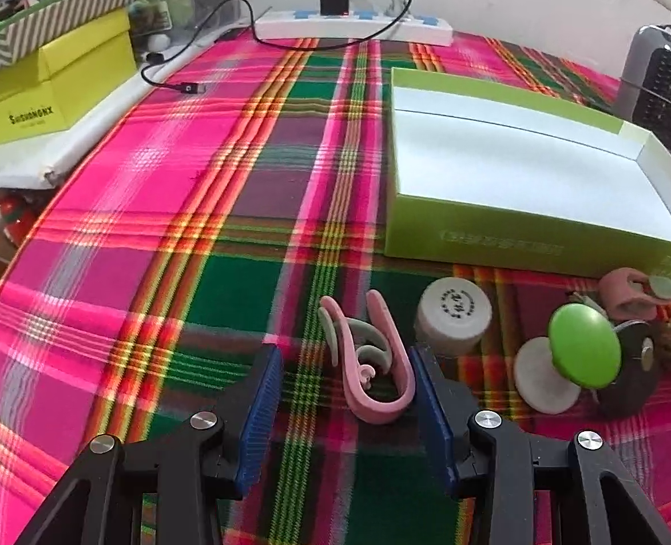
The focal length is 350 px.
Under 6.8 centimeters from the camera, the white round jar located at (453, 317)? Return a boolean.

False

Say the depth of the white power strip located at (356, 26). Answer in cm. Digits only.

35.6

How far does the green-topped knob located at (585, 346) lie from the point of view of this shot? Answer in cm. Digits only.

9.6

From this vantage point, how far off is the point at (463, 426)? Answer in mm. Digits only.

75

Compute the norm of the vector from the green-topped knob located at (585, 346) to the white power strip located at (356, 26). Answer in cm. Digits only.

42.3

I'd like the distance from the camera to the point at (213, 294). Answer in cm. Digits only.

14.6

